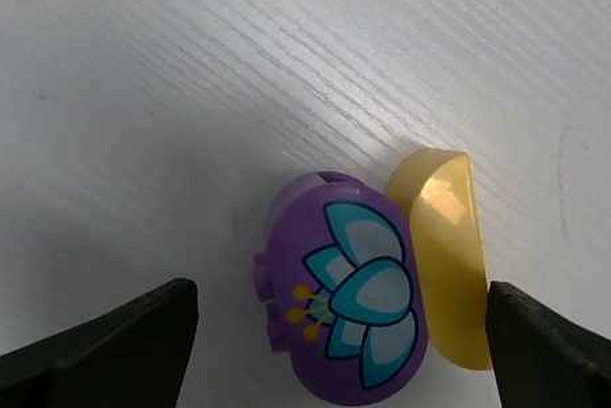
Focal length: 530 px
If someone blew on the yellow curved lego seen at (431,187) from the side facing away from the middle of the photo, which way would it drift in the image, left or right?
left
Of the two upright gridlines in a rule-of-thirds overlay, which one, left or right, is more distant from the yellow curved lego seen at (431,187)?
left
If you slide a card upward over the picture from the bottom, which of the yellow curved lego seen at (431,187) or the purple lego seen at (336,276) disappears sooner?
the purple lego
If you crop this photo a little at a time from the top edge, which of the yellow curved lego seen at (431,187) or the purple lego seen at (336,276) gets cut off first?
the yellow curved lego
